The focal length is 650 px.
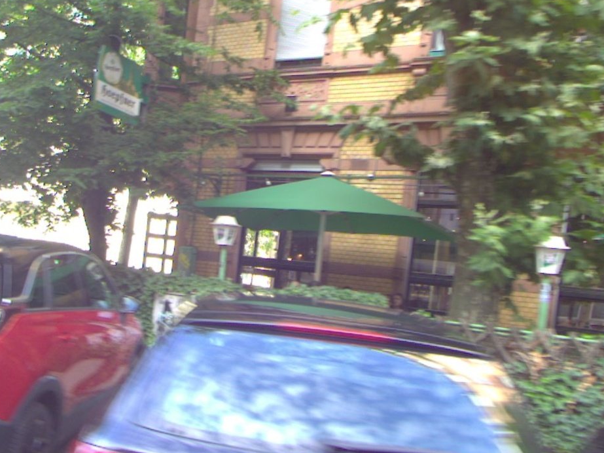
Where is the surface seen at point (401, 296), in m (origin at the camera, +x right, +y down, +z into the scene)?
(1.63, 1.13, 11.03)

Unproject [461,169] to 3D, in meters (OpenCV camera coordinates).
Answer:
(1.91, -0.64, 8.36)

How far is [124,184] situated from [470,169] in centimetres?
492

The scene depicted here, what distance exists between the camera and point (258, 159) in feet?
43.3

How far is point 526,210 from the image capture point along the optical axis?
8.01m

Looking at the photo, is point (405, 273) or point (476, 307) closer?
point (476, 307)

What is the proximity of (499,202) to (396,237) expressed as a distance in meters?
3.57

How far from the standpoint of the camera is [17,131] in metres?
8.34

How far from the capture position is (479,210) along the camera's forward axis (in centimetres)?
832

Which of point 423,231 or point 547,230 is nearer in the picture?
point 547,230

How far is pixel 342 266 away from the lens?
1210 centimetres

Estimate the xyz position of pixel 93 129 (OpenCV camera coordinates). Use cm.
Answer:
(-263, -119, 805)

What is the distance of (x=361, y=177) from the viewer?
12133 millimetres

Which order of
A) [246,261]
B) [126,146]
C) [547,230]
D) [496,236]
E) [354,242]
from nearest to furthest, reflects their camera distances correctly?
[496,236] < [547,230] < [126,146] < [354,242] < [246,261]

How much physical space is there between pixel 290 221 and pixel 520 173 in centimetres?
502

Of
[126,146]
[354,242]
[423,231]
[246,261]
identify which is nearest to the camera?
[126,146]

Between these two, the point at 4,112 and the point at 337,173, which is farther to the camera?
the point at 337,173

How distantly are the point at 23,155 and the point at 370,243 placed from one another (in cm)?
630

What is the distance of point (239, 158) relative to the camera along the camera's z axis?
13202mm

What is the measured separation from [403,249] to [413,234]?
473 millimetres

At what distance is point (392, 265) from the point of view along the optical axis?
11.7m

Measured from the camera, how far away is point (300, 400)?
403 centimetres

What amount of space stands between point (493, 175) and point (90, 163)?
5.05m
